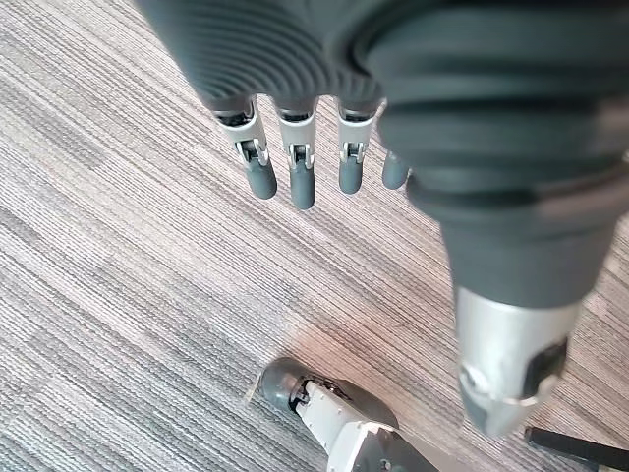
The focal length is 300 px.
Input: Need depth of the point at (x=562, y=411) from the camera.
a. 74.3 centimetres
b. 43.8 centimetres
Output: b
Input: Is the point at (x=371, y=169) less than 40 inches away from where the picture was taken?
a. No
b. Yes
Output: b
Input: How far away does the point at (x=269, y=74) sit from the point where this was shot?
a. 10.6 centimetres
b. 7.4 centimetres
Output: b
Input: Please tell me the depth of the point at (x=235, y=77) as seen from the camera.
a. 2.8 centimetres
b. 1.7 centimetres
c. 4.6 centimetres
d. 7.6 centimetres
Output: d
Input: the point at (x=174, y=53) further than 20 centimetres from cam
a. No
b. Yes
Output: a
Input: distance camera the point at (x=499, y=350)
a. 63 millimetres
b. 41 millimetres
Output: a
